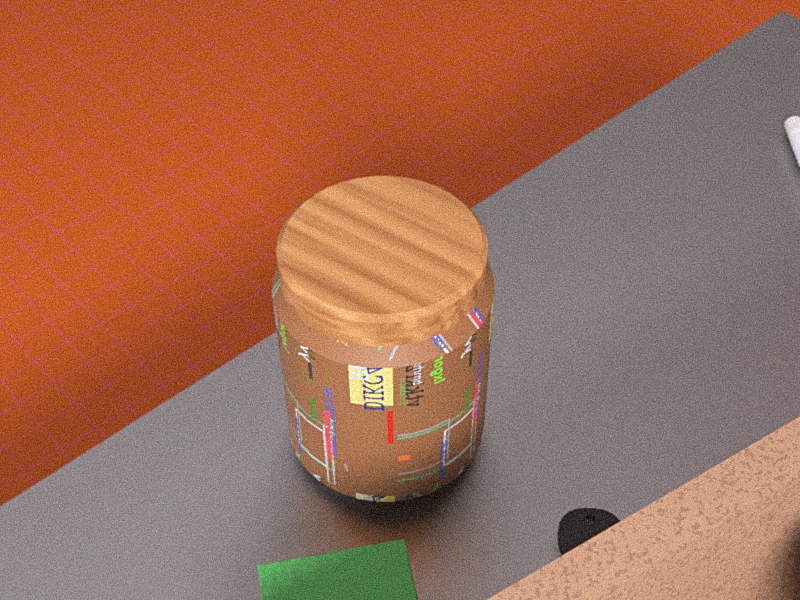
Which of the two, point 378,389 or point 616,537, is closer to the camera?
point 616,537

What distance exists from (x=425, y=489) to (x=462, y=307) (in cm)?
8.7

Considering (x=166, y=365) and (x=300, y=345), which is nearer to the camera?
(x=300, y=345)

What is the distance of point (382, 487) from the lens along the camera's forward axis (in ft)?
1.363

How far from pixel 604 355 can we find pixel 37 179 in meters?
1.216

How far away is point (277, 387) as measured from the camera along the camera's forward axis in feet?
1.533

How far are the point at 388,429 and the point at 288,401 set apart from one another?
0.045 metres

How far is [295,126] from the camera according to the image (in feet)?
5.288

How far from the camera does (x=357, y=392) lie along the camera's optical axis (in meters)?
0.377

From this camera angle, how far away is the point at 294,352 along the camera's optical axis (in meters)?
0.383

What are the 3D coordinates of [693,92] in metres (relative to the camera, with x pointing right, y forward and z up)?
(0.155, 0.604, 0.109)

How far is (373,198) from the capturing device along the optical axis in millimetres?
394

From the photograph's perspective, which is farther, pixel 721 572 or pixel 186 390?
pixel 186 390

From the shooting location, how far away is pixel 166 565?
0.411 meters

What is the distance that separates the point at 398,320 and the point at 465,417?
6.6cm

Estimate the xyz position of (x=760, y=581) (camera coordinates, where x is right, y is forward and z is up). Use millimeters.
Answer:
(105, 333, -82)

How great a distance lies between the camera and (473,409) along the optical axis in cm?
41.0

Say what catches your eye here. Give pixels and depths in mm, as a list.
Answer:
- jar (384, 335): 360 mm
